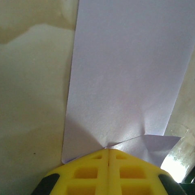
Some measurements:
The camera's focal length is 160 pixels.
measured distance the marbled bench at pixel 16,102 to point 38,150 - 2.2 cm
distant one of the marbled bench at pixel 16,102, point 147,148 - Point 147,148
depth order point 66,150 vs point 142,90 - farther - Point 142,90
point 38,150 distance from viewpoint - 6.4 cm
measured distance point 115,14 to point 66,150 - 6.2 cm
point 102,15 observed depth - 6.0 cm
lens-to-point 115,14 distance - 6.4 cm
point 178,180 camera distance - 26.5 cm
